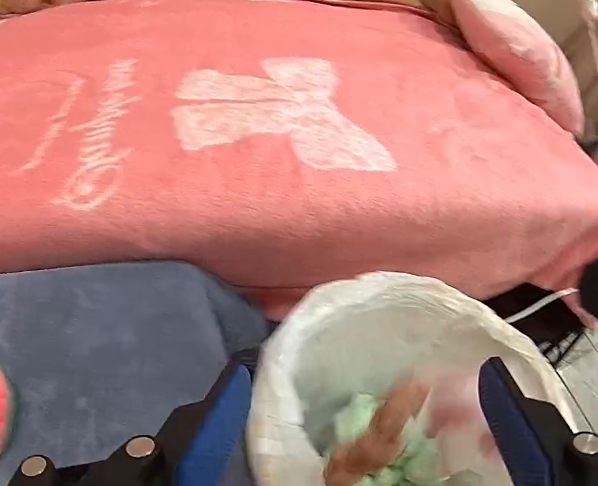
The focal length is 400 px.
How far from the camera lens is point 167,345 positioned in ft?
0.937

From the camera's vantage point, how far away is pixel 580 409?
1.063 meters

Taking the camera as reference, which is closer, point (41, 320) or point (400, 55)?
point (41, 320)

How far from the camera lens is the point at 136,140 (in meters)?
0.353

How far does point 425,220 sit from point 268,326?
22.9 cm

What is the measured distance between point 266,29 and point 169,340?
1.777 feet

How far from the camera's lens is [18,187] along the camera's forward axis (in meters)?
0.286

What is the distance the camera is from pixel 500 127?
0.544 meters

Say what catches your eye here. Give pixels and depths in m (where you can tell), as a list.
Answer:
- tan spotted scrunchie [381, 433]
- white-lined trash bin [290, 348]: 0.259 m
- blue-grey blanket [98, 328]: 0.279 m

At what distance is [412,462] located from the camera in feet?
1.144

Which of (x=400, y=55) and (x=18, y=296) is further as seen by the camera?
(x=400, y=55)

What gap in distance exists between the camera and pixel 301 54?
1.868ft

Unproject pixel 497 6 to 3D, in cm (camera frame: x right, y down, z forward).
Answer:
(39.9, -51.4, 67.6)

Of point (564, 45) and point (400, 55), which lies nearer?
point (400, 55)

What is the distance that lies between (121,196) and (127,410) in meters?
0.165

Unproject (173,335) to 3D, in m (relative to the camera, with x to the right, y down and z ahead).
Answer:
(-0.098, 0.069, 0.294)

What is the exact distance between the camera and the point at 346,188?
14.40 inches

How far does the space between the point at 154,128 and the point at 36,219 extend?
0.147 m
